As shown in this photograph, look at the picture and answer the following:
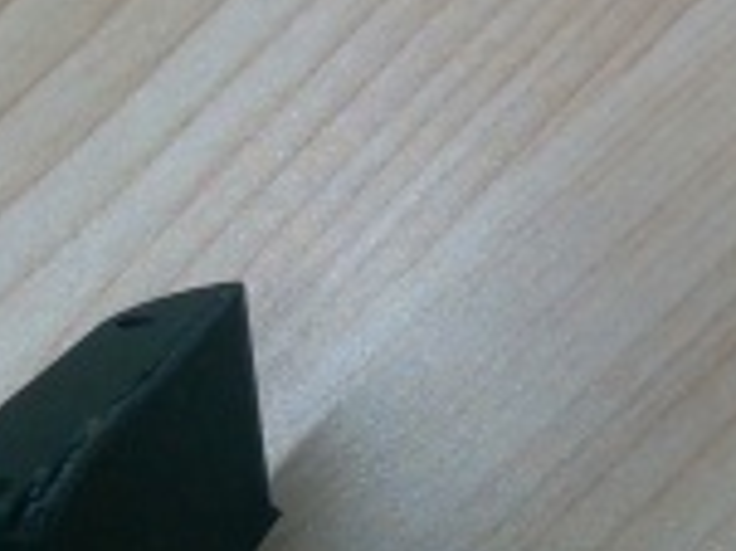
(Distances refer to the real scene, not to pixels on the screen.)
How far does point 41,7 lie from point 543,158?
0.217 ft

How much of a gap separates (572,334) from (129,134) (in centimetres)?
5.7

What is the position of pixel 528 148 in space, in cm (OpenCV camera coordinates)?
(1.9, -1.4, 12.0)

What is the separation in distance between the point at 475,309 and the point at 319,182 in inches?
0.95

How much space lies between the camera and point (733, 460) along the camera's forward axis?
3.87 inches

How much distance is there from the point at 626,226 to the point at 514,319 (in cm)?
1.6

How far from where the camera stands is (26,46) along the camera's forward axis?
139mm

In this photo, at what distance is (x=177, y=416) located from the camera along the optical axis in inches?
3.22

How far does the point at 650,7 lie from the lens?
127 millimetres

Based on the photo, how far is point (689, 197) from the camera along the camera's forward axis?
113mm

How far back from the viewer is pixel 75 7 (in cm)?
14.1

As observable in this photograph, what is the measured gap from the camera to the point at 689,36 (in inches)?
4.88

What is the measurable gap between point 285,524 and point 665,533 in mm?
37

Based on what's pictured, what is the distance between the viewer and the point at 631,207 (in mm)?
114

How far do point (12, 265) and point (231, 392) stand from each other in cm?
4.4

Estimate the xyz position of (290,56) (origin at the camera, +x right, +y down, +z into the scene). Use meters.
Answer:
(-0.008, -0.026, 0.132)

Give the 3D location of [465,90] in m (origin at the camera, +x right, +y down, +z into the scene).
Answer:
(0.012, -0.022, 0.125)

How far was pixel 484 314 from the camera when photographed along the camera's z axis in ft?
0.364
